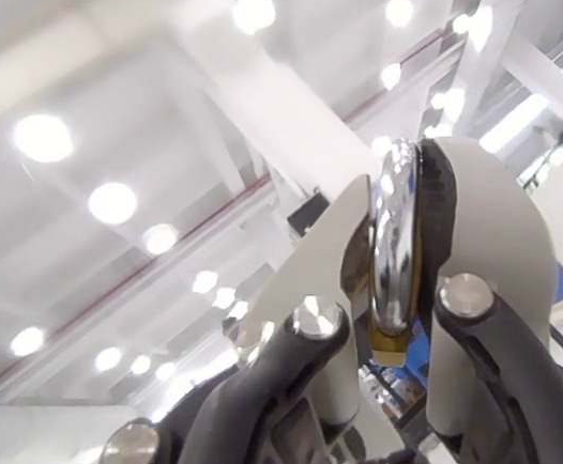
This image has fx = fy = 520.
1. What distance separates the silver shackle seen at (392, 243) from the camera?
0.12 m
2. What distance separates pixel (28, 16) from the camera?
3.14 m
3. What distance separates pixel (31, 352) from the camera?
6.11 m
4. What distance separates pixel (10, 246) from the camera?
4.79 m
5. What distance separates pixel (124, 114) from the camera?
4.26 m
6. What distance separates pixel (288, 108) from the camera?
3.34 m
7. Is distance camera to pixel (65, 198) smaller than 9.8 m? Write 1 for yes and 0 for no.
1
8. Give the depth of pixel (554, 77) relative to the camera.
5.70 m
